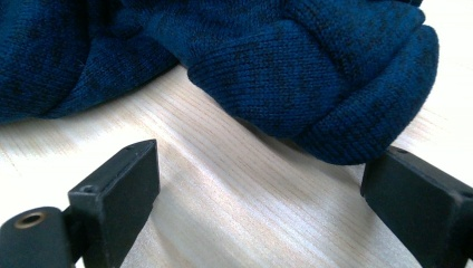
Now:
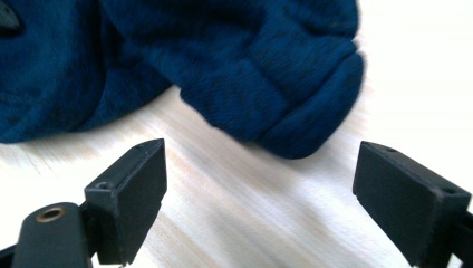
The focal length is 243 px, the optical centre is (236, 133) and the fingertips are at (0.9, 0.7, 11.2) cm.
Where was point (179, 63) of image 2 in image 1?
[188, 28]
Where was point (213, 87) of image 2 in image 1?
[237, 59]
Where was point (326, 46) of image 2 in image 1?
[390, 11]
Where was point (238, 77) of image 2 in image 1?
[274, 45]
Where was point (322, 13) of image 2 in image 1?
out of view
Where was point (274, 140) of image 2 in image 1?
[323, 137]
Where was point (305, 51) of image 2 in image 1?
[366, 15]
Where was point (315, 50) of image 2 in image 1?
[378, 15]
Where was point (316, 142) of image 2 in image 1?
[382, 142]
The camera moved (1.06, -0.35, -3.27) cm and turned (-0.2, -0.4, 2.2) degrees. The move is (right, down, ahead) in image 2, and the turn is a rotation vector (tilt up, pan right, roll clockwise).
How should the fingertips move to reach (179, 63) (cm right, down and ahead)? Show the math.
Match in image 1: (188, 28)
Lens distortion: small
Corrected for the turn = (188, 28) rotated by (0.2, 0.4, -2.2) degrees = (186, 29)
Disparity in y = 29 - 63 = -34 px
Pixels from centre = 29 - 133 = -104 px
Depth = (focal length * move down - pixels from centre * move ahead) / disparity = (243 * (-0.35) - (-104) * (-3.27)) / (-34) = (-85.05 - 340.08) / (-34) = -425.13 / (-34) = 12.5 cm
Right of the camera = (x - centre x) * depth / focal length = (179 - 236) * 12.5 / 243 = -2.9 cm
Down from the camera = (y - centre y) * depth / focal length = (63 - 133) * 12.5 / 243 = -3.6 cm
From the fingertips = (right, down, depth) - fingertips = (-2.9, -3.6, 12.5) - (0.9, 0.7, 11.2) = (-3.8, -4.3, 1.3) cm
Between the fingers? no
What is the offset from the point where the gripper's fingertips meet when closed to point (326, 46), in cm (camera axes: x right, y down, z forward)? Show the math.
Match in image 1: (390, 11)
Lens distortion: small
Corrected for the turn = (390, 11) rotated by (0.2, 0.4, -2.2) degrees = (388, 3)
Disparity in x = 388 - 326 = 62 px
Pixels from centre = 388 - 236 = 152 px
Depth = (focal length * move right - pixels from centre * move ahead) / disparity = (243 * 1.06 - 152 * (-3.27)) / 62 = (257.58 - (-497.04)) / 62 = 754.62 / 62 = 12.2 cm
Right of the camera = (x - centre x) * depth / focal length = (326 - 236) * 12.2 / 243 = 4.5 cm
Down from the camera = (y - centre y) * depth / focal length = (46 - 133) * 12.2 / 243 = -4.4 cm
From the fingertips = (right, down, depth) - fingertips = (4.5, -4.4, 12.2) - (0.9, 0.7, 11.2) = (3.6, -5.1, 1.0) cm
Between the fingers? no
